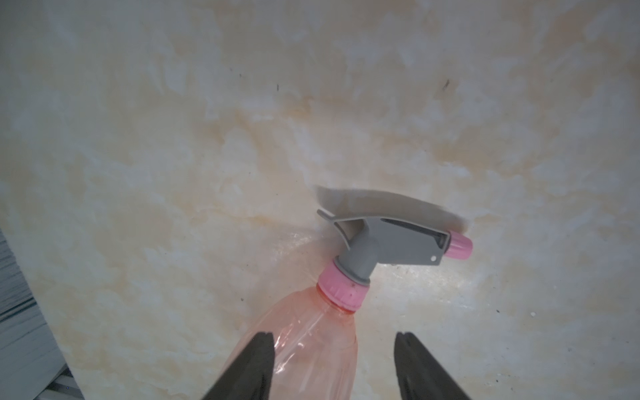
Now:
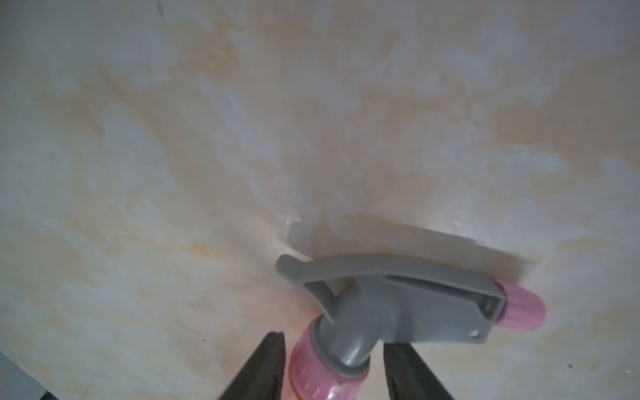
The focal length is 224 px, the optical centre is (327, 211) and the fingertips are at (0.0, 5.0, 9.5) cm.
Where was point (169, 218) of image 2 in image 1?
[246, 197]
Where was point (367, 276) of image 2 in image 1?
[371, 219]
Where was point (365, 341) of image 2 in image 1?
[370, 262]
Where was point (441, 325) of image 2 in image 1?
[415, 252]
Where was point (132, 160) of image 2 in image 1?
[235, 159]
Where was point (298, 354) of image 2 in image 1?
[324, 274]
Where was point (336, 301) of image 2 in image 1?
[350, 241]
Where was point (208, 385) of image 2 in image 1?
[230, 348]
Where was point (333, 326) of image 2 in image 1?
[349, 251]
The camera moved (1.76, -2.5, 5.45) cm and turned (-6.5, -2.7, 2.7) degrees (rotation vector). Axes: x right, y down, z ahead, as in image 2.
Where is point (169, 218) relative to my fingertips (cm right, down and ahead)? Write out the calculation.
Same point in image 1: (246, 197)
Lens distortion: small
Without the rotation = (246, 197) rotated by (6.5, 2.7, -2.7) degrees = (256, 175)
Shift in x = 256 - 169 = 87 px
Pixels from centre = 256 - 327 = -71 px
Depth = (focal length × move right - pixels from centre × move ahead) / shift = (224 × 1.76 - (-71) × 5.45) / 87 = (394.24 - (-386.95)) / 87 = 781.19 / 87 = 9.0 cm
Right of the camera = (x - centre x) × depth / focal length = (169 - 327) × 9.0 / 224 = -6.3 cm
Down from the camera = (y - centre y) × depth / focal length = (218 - 211) × 9.0 / 224 = 0.3 cm
From the fingertips = (right, down, depth) - fingertips = (-6.3, 0.3, 9.0) - (0.0, 5.0, 9.5) = (-6.3, -4.7, -0.5) cm
If I closed now, would that point be between the fingertips? no
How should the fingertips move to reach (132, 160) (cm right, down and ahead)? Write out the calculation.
Same point in image 1: (235, 159)
Lens distortion: small
Without the rotation = (235, 159) rotated by (6.5, 2.7, -2.7) degrees = (241, 137)
Shift in x = 241 - 132 = 109 px
Pixels from centre = 241 - 327 = -86 px
Depth = (focal length × move right - pixels from centre × move ahead) / shift = (224 × 1.76 - (-86) × 5.45) / 109 = (394.24 - (-468.7)) / 109 = 862.94 / 109 = 7.9 cm
Right of the camera = (x - centre x) × depth / focal length = (132 - 327) × 7.9 / 224 = -6.9 cm
Down from the camera = (y - centre y) × depth / focal length = (160 - 211) × 7.9 / 224 = -1.8 cm
From the fingertips = (right, down, depth) - fingertips = (-6.9, -1.8, 7.9) - (0.0, 5.0, 9.5) = (-6.9, -6.8, -1.6) cm
If I closed now, would that point be between the fingertips? no
